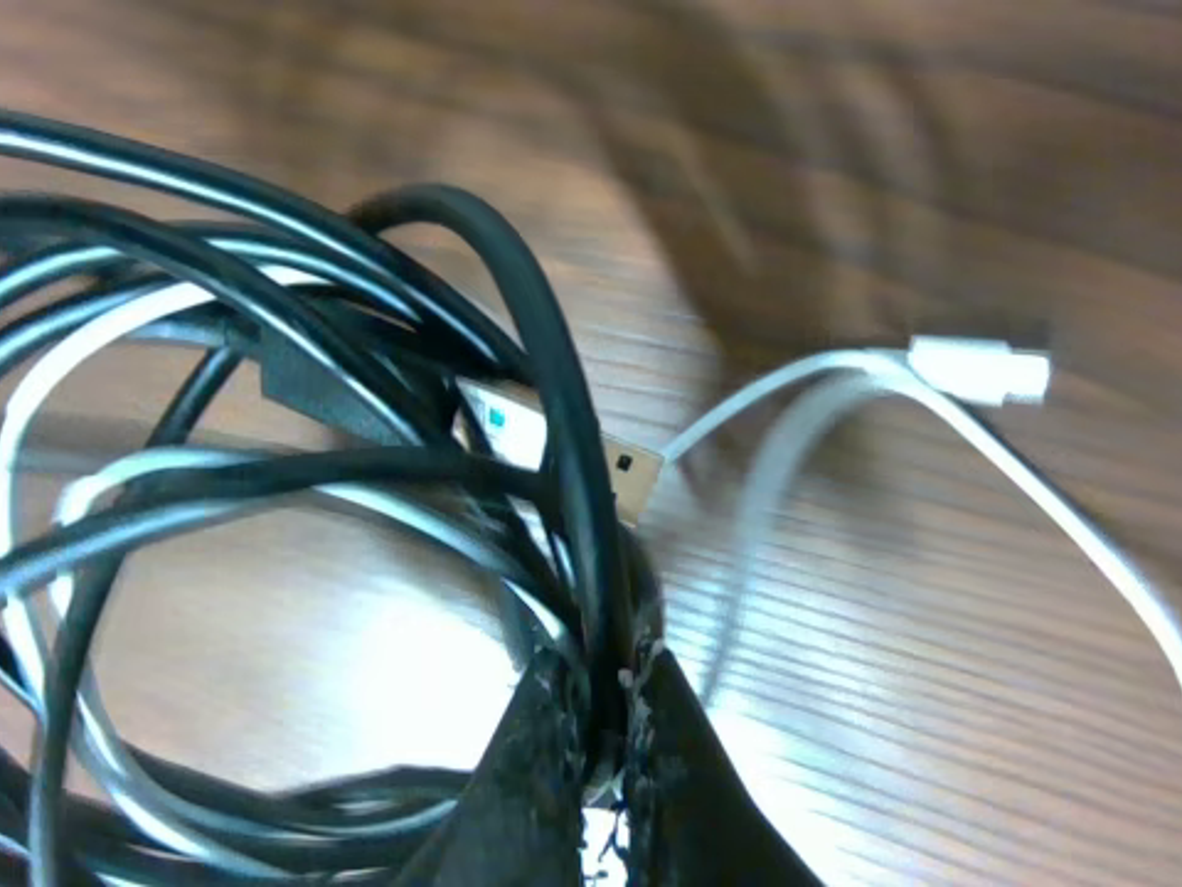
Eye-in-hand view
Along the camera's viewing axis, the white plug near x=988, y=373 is 0.150 m out.
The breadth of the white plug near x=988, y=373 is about 0.012 m.
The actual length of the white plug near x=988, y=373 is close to 0.025 m.
